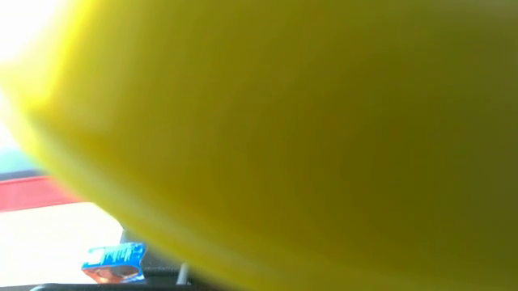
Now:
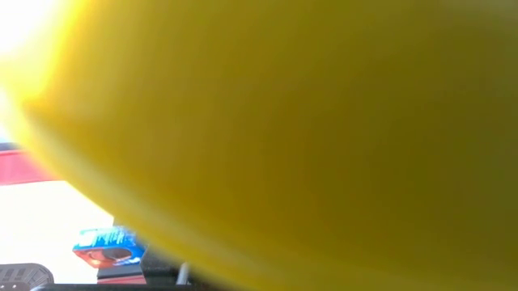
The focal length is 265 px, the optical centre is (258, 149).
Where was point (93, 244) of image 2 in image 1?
[101, 262]
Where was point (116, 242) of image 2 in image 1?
[124, 259]
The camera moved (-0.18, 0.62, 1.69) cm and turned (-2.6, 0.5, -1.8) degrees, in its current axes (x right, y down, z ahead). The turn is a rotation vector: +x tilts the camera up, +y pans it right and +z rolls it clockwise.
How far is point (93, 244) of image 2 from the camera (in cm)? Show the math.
Match in image 1: (101, 262)
Lens distortion: small
Without the rotation = (101, 262) rotated by (2.6, -0.5, 1.8) degrees = (97, 244)
Shift in x = 97 − 93 = 4 px, too small to triangulate
Depth by eye ≈ 48.2 cm
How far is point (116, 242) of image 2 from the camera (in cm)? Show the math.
Match in image 1: (124, 259)
Lens distortion: small
Without the rotation = (124, 259) rotated by (2.6, -0.5, 1.8) degrees = (120, 241)
Shift in x = 120 − 116 = 4 px, too small to triangulate
Depth by eye ≈ 48.0 cm
